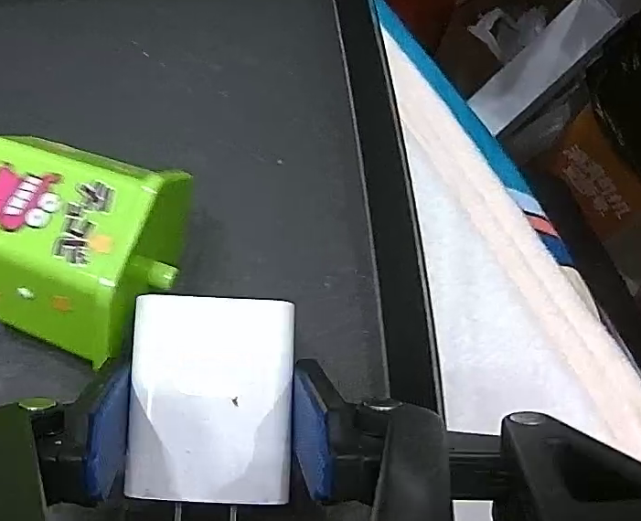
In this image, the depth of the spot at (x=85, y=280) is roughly 13 centimetres.
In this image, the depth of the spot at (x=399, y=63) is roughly 22 centimetres.
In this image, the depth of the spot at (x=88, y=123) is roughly 19 centimetres.
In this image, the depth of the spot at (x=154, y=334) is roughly 12 centimetres.
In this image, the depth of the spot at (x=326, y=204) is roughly 20 centimetres.
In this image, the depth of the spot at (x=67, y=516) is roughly 16 centimetres.
